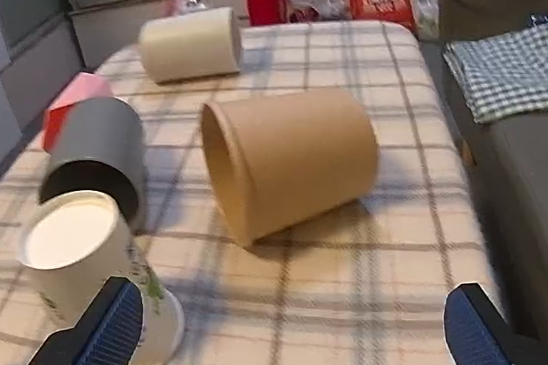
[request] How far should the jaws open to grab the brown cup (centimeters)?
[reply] 7.3 centimetres
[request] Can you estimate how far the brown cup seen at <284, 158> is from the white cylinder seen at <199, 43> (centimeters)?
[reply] 26.0 centimetres
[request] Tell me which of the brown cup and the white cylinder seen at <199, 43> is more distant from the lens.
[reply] the white cylinder
